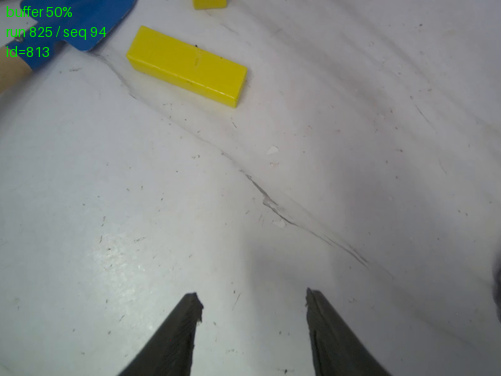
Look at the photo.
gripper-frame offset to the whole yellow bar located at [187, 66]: 5.3 centimeters left, 9.2 centimeters up, 12.8 centimeters forward
